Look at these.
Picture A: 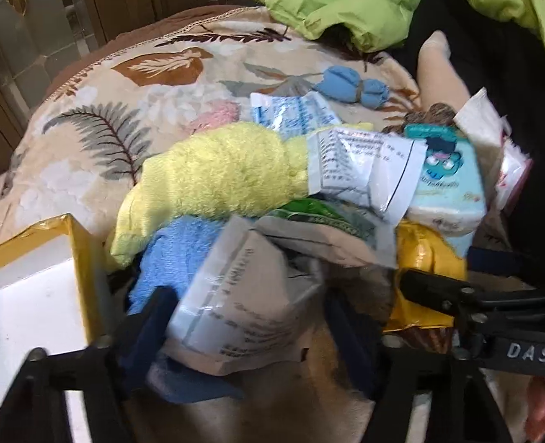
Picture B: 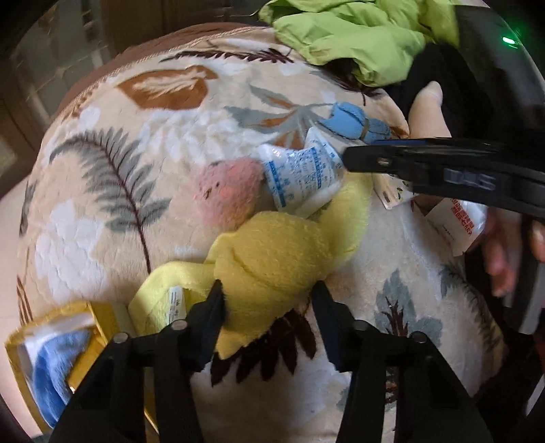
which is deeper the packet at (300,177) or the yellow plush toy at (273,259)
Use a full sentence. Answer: Between the yellow plush toy at (273,259) and the packet at (300,177), the one that lies farther from the camera is the packet.
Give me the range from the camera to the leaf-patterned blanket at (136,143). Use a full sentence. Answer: From the look of it, the leaf-patterned blanket at (136,143) is 16.2 cm from the camera.
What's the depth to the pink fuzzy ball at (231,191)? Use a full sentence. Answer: The distance between the lens and the pink fuzzy ball at (231,191) is 12.0 cm.
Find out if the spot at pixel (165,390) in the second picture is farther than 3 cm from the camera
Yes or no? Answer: Yes
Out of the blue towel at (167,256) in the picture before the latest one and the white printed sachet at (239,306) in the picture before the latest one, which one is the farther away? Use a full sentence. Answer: Of the blue towel at (167,256) in the picture before the latest one and the white printed sachet at (239,306) in the picture before the latest one, the more remote from the camera is the blue towel.
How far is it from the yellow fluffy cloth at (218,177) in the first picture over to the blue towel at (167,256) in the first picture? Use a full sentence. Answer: The yellow fluffy cloth at (218,177) in the first picture and the blue towel at (167,256) in the first picture are 4.6 cm apart.
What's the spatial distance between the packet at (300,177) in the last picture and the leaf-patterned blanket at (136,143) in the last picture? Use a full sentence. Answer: The 3D distance between the packet at (300,177) in the last picture and the leaf-patterned blanket at (136,143) in the last picture comes to 16.0 cm.
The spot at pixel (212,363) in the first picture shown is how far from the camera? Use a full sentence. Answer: The z-distance from the camera to the spot at pixel (212,363) in the first picture shown is 9.2 cm.
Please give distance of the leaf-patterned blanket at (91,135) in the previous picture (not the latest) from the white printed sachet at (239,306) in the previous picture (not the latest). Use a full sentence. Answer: Measured in 3D, the distance from the leaf-patterned blanket at (91,135) in the previous picture (not the latest) to the white printed sachet at (239,306) in the previous picture (not the latest) is 24.6 cm.
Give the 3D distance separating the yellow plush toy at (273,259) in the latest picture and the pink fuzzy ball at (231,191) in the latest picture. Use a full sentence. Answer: The distance from the yellow plush toy at (273,259) in the latest picture to the pink fuzzy ball at (231,191) in the latest picture is 4.9 cm.
